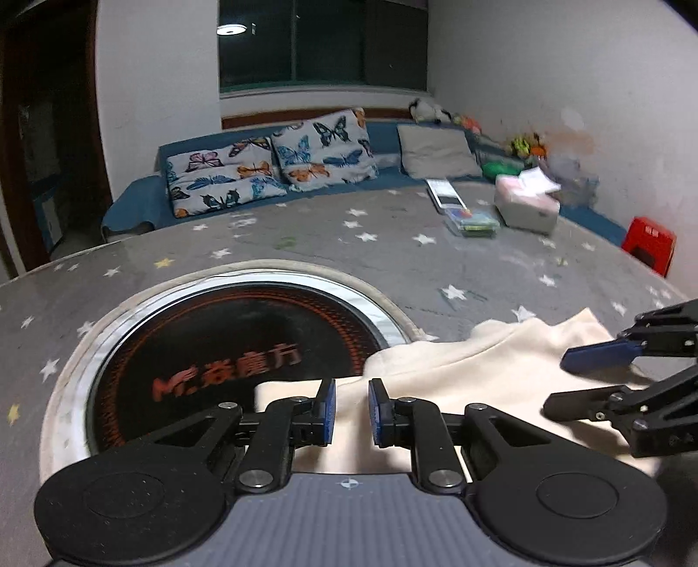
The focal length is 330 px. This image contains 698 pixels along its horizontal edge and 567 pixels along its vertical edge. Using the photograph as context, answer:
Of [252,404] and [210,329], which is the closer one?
[252,404]

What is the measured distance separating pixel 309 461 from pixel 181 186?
5.693 ft

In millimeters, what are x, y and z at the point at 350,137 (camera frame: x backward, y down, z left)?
(-1819, -1049, 8)

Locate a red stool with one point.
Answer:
[650, 244]

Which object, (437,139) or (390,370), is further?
(437,139)

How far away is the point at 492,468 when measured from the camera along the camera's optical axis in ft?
0.204

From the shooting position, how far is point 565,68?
1407 mm

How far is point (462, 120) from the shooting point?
2288mm

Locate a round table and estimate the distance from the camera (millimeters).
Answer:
(393, 244), 378 millimeters

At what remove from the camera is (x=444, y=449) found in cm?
7.3

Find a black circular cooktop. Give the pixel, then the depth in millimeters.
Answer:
(227,349), 238 millimeters

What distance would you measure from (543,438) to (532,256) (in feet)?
1.194

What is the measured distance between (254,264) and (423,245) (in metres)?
0.198

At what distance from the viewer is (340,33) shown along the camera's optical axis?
2126 millimetres

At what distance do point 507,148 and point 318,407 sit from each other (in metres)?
2.572

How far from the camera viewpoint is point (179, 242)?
39.7 centimetres

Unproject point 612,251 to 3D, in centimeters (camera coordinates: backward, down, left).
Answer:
(-40.6, -9.2, -43.4)

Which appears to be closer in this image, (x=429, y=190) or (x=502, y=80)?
(x=429, y=190)

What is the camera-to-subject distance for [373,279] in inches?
12.34

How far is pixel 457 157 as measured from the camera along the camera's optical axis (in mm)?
2122

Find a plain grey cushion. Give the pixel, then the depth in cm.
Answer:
(436,151), 208.7 cm
